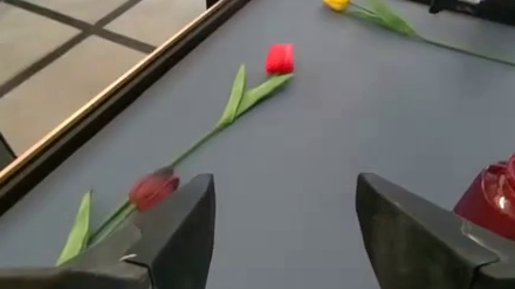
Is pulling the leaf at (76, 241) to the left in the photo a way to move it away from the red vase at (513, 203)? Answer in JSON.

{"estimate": "yes"}

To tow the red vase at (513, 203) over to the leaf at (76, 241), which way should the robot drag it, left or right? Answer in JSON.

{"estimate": "left"}

